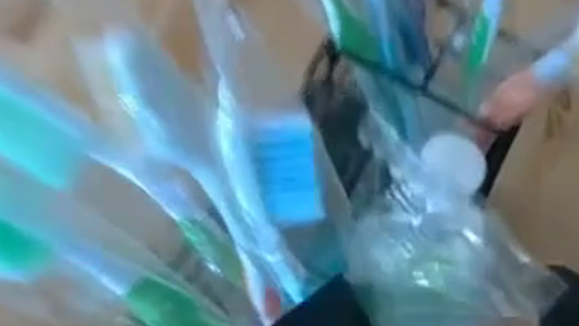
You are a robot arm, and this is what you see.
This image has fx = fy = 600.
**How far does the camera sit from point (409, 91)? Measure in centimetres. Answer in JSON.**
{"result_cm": 20.5}

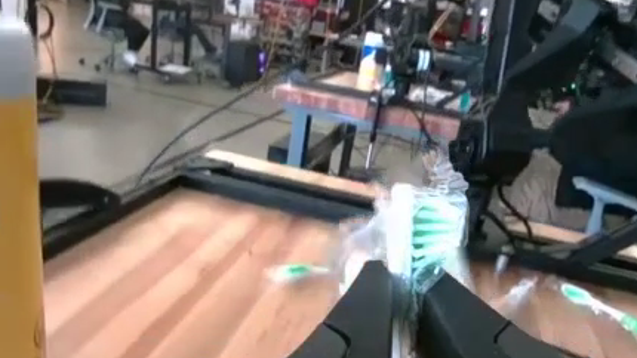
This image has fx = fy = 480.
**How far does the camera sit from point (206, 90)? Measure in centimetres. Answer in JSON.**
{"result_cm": 508.4}

